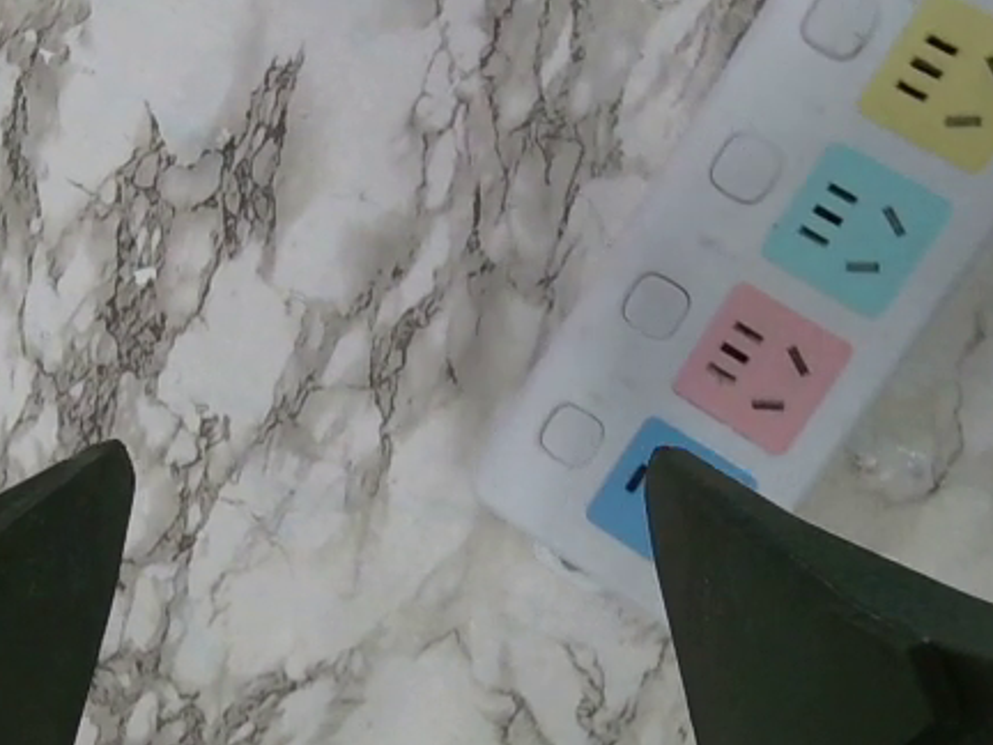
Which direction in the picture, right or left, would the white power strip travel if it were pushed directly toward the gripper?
left
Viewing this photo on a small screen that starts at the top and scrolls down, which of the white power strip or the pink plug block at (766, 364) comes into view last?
the pink plug block
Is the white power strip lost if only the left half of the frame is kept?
yes
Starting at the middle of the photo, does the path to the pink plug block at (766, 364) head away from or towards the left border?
away from
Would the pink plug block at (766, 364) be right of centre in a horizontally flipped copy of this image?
no
